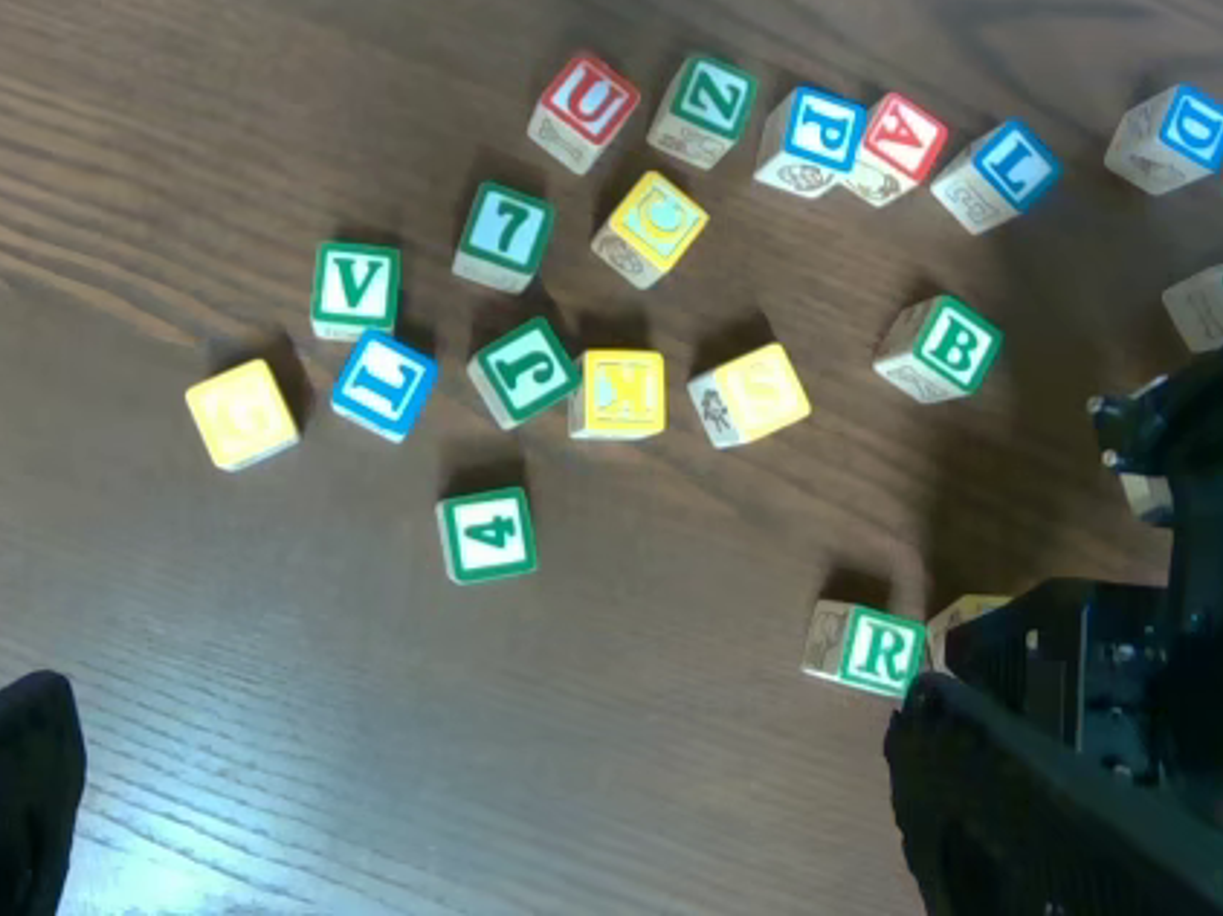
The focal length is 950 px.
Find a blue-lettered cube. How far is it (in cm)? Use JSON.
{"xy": [386, 381], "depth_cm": 33.8}
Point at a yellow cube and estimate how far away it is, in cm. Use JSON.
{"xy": [236, 404], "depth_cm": 33.1}
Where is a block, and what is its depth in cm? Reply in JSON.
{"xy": [746, 395], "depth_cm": 35.4}
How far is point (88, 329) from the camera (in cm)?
35.8
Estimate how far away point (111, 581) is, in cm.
34.7
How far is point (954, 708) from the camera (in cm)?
8.5
